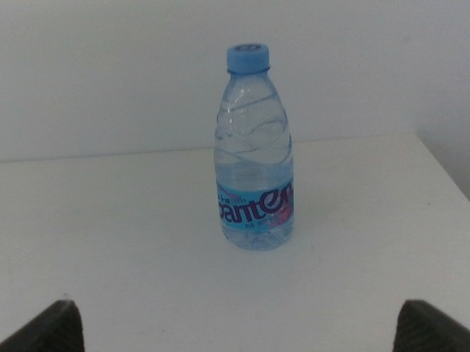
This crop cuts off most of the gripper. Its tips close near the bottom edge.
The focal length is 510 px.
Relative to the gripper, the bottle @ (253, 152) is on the right.
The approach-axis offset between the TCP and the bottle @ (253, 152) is 28.3 centimetres.
